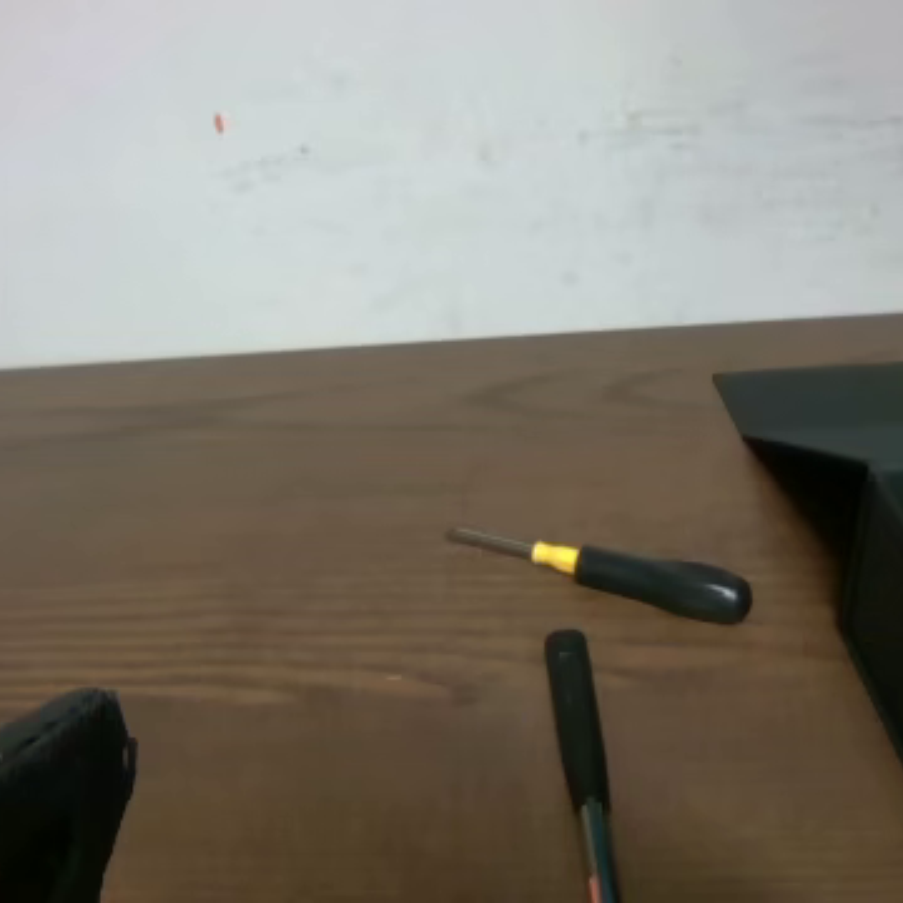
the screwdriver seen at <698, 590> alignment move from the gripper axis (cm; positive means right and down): [+7.1, +13.1]
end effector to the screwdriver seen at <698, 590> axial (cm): 21.3
